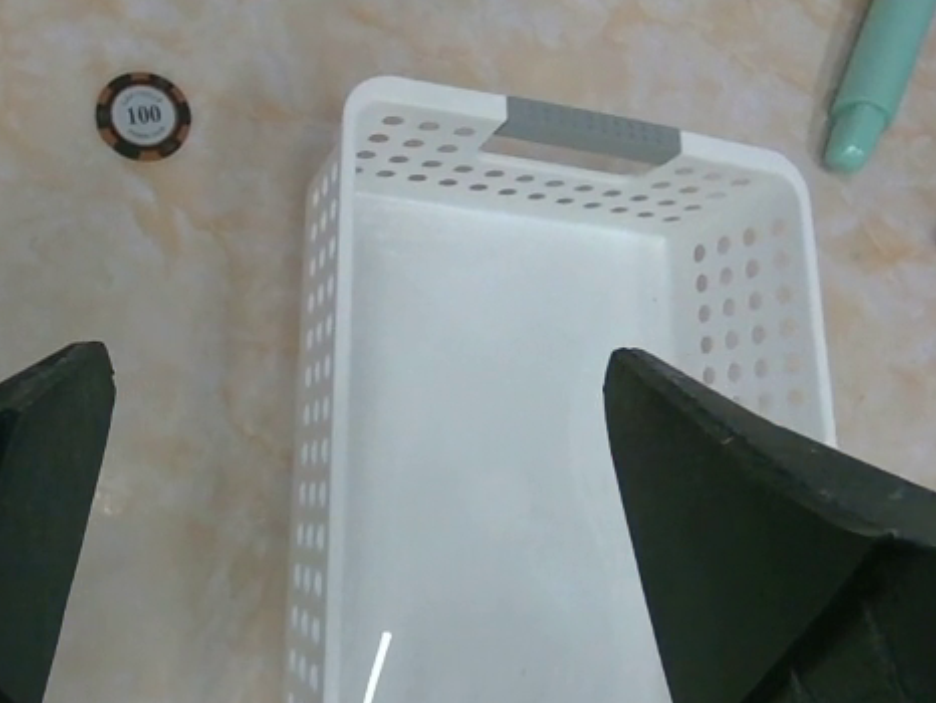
To grasp the round chip, the gripper must open about 3.8 centimetres.
